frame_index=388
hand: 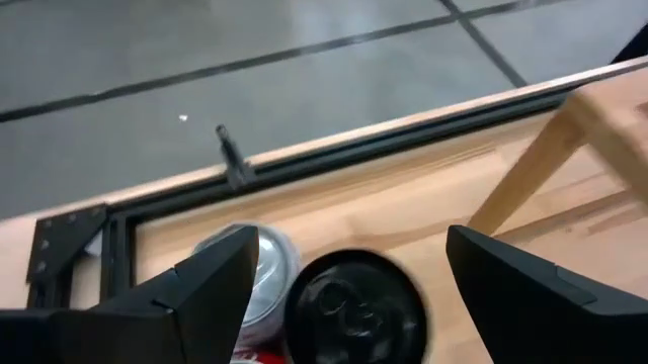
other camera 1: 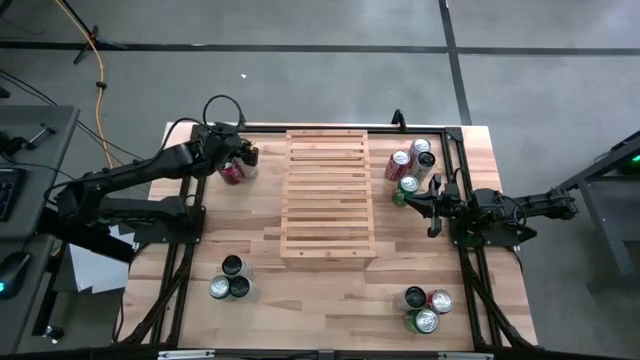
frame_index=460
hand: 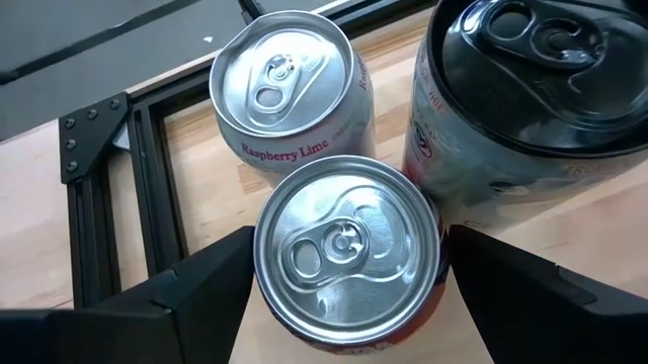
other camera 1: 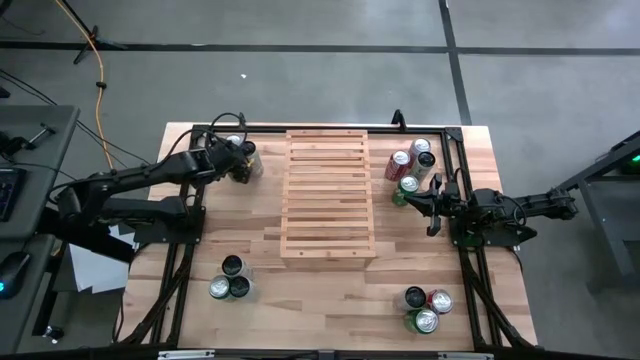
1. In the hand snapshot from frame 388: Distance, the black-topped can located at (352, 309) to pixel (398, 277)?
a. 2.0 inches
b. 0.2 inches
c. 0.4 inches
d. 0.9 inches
d. 0.9 inches
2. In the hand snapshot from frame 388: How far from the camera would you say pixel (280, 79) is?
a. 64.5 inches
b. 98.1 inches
a. 64.5 inches
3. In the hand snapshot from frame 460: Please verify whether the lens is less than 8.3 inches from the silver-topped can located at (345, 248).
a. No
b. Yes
b. Yes
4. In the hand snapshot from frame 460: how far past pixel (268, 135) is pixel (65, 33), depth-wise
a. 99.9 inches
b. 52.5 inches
b. 52.5 inches
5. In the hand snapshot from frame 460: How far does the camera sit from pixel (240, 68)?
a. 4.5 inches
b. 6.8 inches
a. 4.5 inches
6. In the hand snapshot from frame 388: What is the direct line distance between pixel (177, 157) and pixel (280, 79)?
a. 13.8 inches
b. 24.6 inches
b. 24.6 inches
